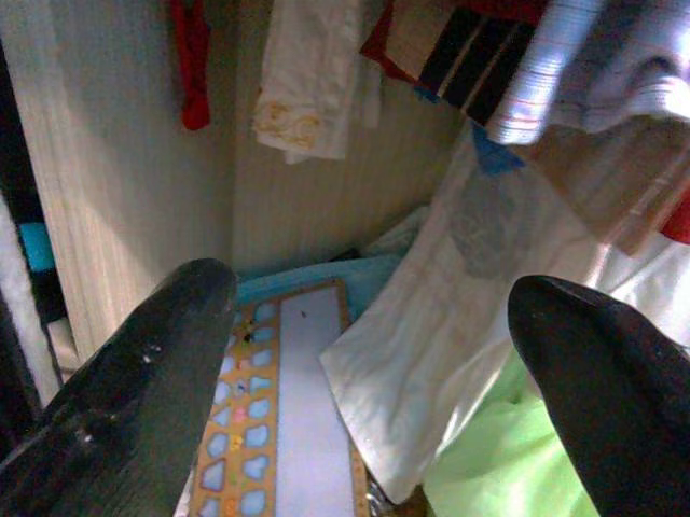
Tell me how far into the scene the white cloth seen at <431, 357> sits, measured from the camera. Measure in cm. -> 49.2 cm
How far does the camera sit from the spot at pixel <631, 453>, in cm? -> 6.4 cm
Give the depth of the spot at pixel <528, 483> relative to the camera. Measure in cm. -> 35.8 cm
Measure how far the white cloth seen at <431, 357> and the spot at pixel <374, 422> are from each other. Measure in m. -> 0.105 m
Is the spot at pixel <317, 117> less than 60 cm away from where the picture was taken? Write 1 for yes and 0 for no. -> 1
